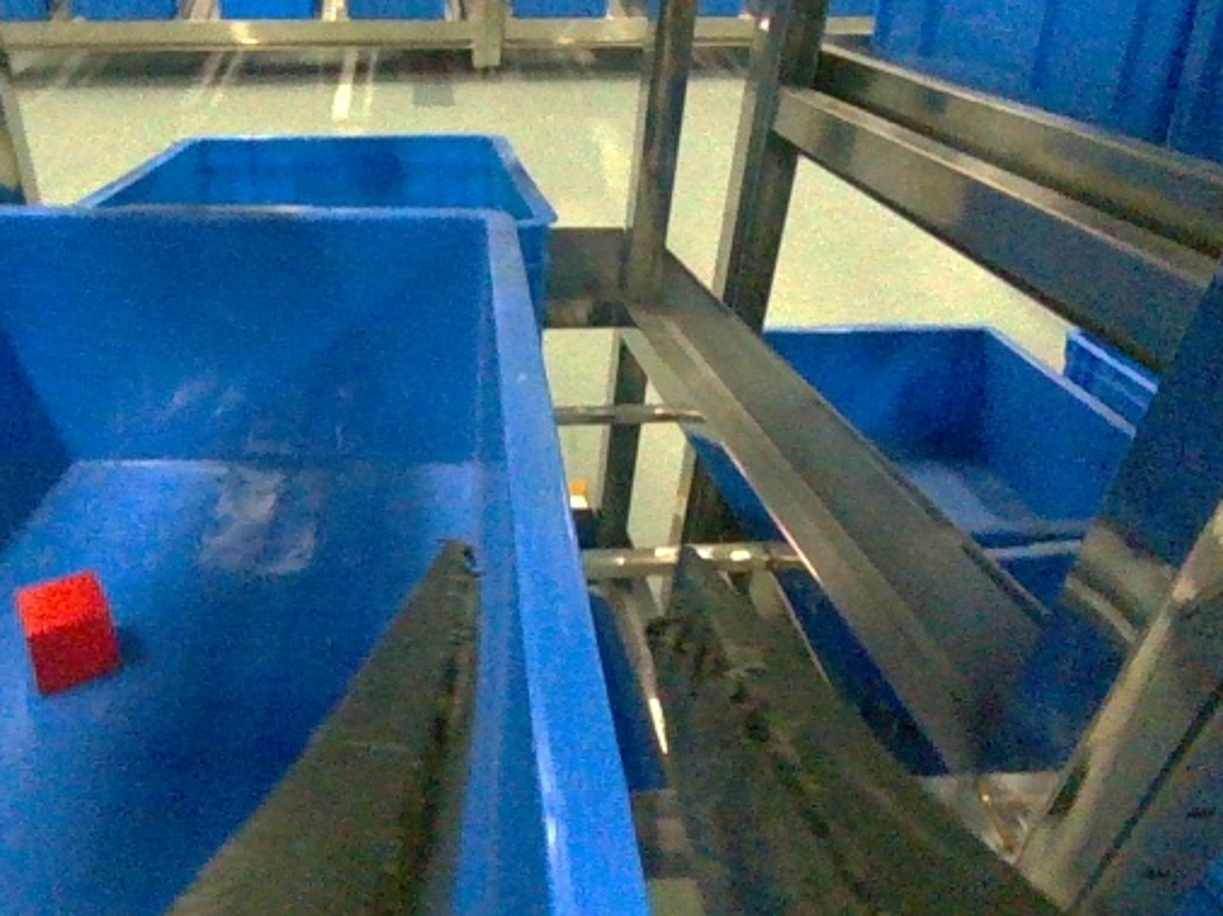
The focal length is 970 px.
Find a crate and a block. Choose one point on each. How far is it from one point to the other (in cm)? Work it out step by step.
Crate: at (245, 414), depth ~ 61.8 cm
Block: at (66, 615), depth ~ 43.1 cm
Difference in the image plane ~ 8.6 cm
Depth difference = 61.8 - 43.1 = 18.7 cm
Distance = sqrt(difference in the image plane**2 + depth difference**2) = sqrt(8.6**2 + 18.7**2) = 20.6 cm
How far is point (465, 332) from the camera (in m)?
0.60
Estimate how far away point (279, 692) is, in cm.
44.5
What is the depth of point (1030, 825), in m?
0.39
